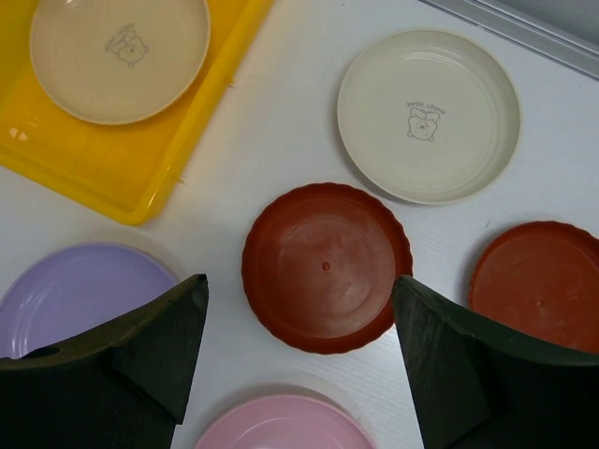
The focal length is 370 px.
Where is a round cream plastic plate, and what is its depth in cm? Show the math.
Position in the image: (429, 108)
Edges: (389, 37), (468, 195)
Span in the image = √((468 - 389)² + (195 - 37)²) = 177 px
Actual span ≈ 19.8 cm
Distance from the camera = focal length · actual span / span in the image = 370 · 19.8 / 177 = 41.4 cm
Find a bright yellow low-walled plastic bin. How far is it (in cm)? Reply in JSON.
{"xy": [119, 170], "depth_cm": 40.0}
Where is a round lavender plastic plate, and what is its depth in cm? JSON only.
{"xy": [84, 285], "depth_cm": 37.6}
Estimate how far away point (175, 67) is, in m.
0.400
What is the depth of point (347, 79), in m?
0.402
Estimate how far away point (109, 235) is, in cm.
39.1
